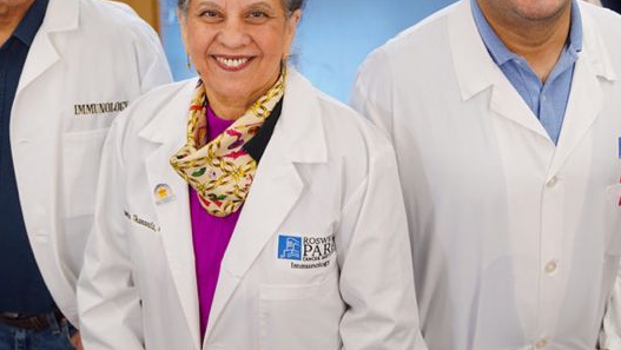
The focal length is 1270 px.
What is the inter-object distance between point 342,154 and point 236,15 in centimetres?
26

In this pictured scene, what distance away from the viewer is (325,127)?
1.85 m

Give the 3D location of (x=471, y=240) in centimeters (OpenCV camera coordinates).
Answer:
(25, 10, 202)

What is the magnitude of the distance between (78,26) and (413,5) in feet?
10.5

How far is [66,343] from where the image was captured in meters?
2.25

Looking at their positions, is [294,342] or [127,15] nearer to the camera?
[294,342]

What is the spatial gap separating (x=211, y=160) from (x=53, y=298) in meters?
0.53

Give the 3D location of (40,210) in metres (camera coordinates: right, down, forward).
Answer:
(-0.45, 0.06, 2.12)

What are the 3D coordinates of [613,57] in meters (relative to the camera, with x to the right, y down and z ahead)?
(0.49, -0.19, 2.06)

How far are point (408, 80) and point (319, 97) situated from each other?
20 centimetres

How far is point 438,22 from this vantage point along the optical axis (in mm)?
2067

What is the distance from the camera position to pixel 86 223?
216cm

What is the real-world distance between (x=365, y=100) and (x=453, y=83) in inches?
6.2

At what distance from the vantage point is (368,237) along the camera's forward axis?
182cm

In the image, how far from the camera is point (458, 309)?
2.07m

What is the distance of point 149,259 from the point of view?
188 centimetres

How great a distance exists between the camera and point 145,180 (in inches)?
74.0

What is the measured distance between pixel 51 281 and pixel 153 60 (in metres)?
0.42

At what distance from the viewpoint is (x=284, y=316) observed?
184 cm
